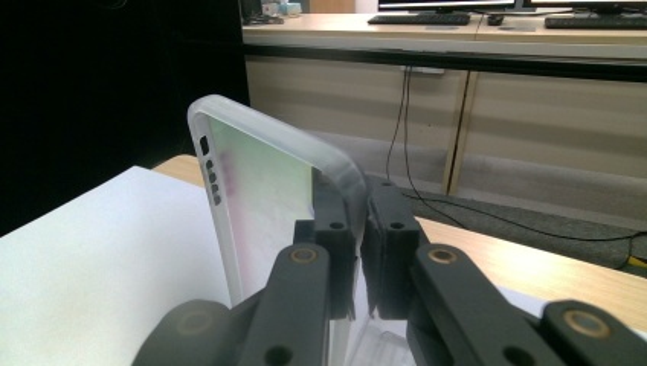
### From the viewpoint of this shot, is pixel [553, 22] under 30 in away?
No

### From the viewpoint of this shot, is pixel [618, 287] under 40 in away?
Yes

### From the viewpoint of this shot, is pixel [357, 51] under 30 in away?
No

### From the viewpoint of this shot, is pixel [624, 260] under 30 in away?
No

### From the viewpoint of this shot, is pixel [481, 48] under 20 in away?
No

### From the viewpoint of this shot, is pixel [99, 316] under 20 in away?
Yes

